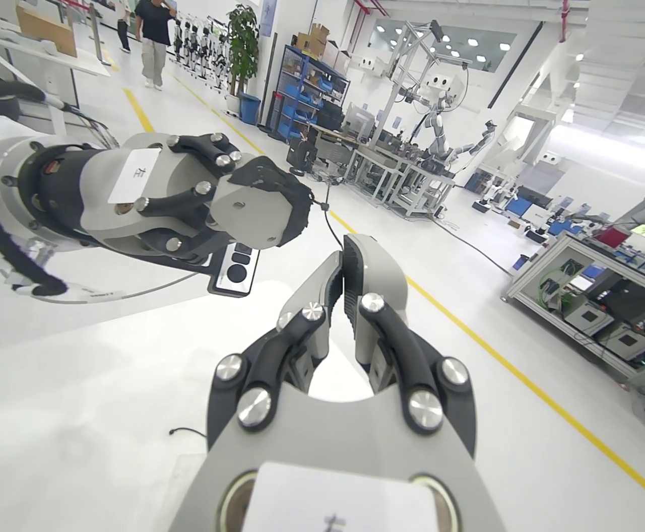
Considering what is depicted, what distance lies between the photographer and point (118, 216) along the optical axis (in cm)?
12.1

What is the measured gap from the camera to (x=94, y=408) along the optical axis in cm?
28.0

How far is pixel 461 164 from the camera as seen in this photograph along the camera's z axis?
4.298m

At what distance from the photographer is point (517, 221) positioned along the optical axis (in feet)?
18.896

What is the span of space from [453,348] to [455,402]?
196.5cm

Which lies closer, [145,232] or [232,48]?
[145,232]

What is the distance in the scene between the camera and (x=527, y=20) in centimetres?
456.1

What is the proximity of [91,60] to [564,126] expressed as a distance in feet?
25.790

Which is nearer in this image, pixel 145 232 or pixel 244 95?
pixel 145 232

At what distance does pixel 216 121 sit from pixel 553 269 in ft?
18.112

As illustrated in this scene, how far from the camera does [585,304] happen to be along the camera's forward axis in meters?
2.308

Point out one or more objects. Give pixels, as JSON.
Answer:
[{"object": "black zip tie", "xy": [330, 225]}]

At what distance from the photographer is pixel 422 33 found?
3.280 meters

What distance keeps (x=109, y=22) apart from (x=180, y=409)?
772.9 centimetres

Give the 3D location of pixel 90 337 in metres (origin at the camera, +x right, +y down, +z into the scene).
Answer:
(-0.377, 0.133, 0.336)

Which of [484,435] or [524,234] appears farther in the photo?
[524,234]

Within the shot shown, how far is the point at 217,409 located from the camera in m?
0.060

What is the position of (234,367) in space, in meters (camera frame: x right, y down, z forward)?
(-0.033, 0.036, 0.068)
